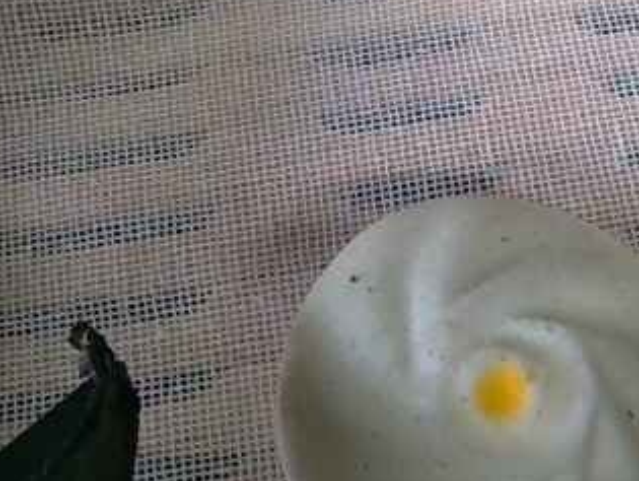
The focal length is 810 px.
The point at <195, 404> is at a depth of 12.9 cm.
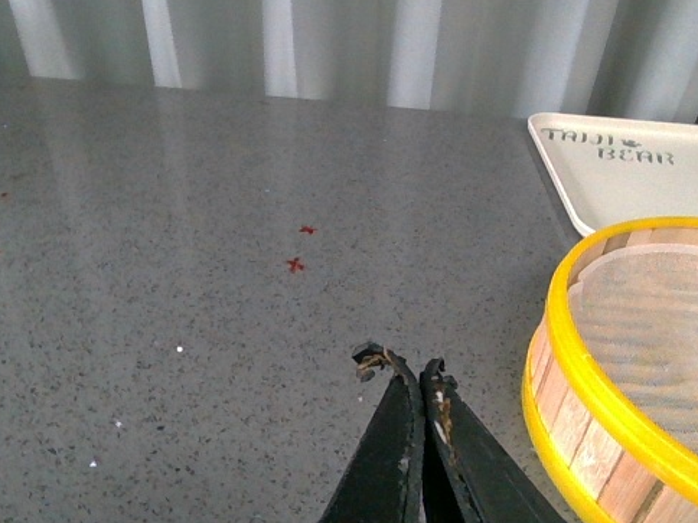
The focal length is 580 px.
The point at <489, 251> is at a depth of 44.3 cm.
